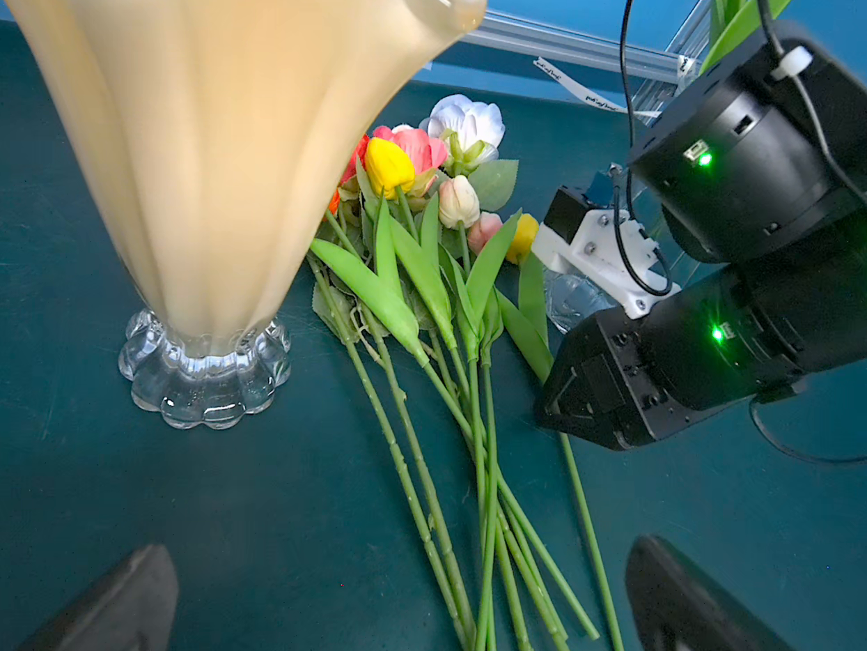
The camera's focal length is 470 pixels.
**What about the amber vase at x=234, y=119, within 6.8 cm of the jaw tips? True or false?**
False

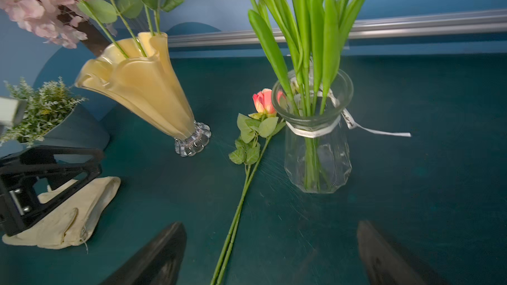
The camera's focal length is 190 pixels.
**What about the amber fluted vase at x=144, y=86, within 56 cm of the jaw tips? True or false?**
True

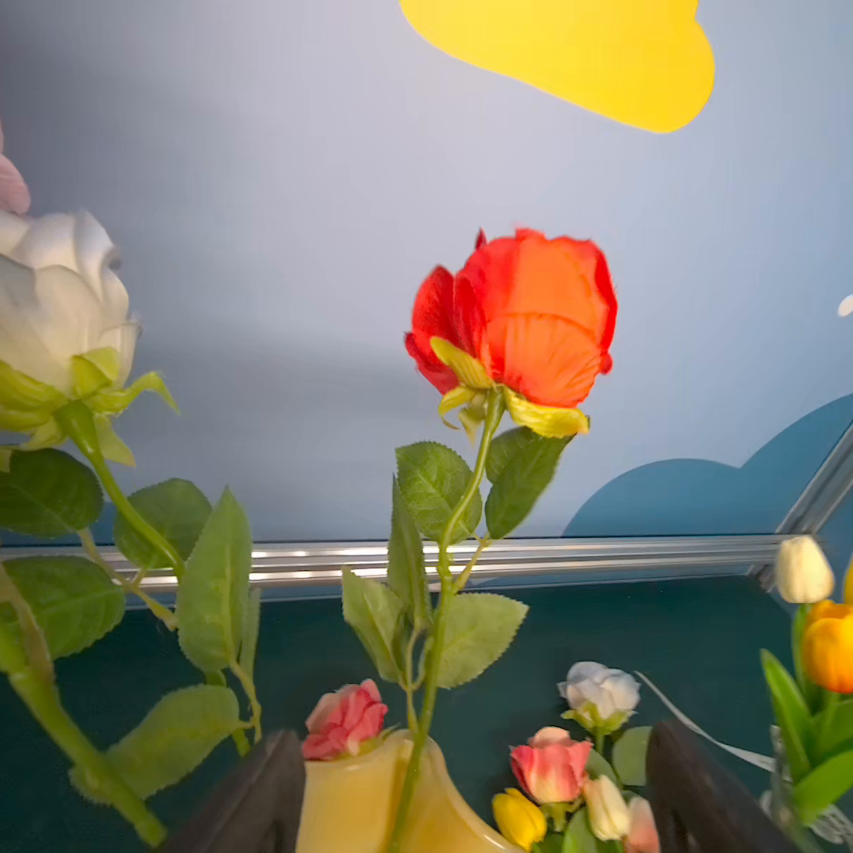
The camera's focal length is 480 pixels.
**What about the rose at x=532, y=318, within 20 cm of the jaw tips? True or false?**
True

